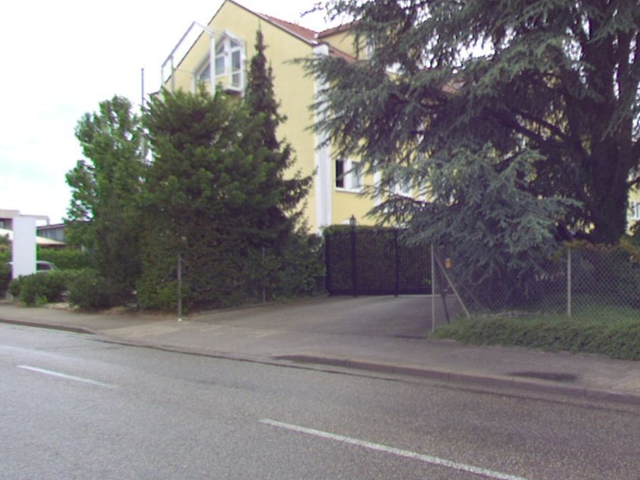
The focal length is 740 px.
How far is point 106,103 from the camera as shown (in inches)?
1926

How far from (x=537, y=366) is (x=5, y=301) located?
76.9 feet

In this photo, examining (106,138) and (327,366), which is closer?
(327,366)

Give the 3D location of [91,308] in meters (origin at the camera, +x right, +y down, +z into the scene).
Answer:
(-6.40, 1.91, 22.46)

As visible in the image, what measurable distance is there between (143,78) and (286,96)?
13092 mm

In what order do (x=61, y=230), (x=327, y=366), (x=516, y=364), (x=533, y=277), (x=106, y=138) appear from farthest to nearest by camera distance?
(x=61, y=230) → (x=106, y=138) → (x=533, y=277) → (x=327, y=366) → (x=516, y=364)

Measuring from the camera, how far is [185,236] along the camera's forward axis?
1929 centimetres

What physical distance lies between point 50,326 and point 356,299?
7.92m

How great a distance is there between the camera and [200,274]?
19.5 meters

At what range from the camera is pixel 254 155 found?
21081mm

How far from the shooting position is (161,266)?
1949 centimetres

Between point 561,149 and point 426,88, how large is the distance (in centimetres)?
426

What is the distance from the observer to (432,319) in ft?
50.7

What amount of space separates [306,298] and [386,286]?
339cm

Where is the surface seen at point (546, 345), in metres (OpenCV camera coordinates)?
(3.42, 1.56, 10.86)

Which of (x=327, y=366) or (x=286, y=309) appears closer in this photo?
(x=327, y=366)

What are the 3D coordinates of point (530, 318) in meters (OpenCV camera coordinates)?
(3.68, 1.34, 12.66)

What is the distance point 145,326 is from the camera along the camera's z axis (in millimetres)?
18558

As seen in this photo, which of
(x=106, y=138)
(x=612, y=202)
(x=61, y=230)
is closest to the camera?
(x=612, y=202)

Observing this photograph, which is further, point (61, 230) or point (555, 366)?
point (61, 230)

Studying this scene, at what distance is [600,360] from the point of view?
9.94m

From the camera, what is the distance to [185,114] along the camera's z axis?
64.3ft

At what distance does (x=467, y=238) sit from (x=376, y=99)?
3.00m
